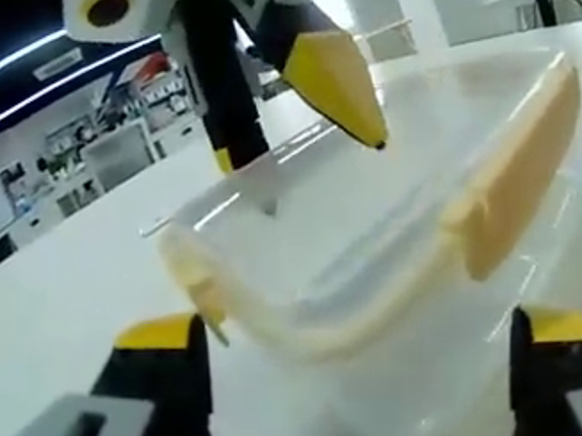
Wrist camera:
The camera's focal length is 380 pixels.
Give me the depth of point (x=563, y=189).
Answer: 17.9 cm
In terms of depth, which comes first from the camera: point (x=324, y=337) or point (x=31, y=152)?
Answer: point (x=324, y=337)
Does the camera see point (x=413, y=63) from a shorter distance than point (x=330, y=303)? (Y/N)
Answer: N
Estimate the camera's range to point (x=372, y=0).
Answer: 385.3 cm
Please report the distance between the lens and point (x=218, y=283).
Answer: 10.0 cm
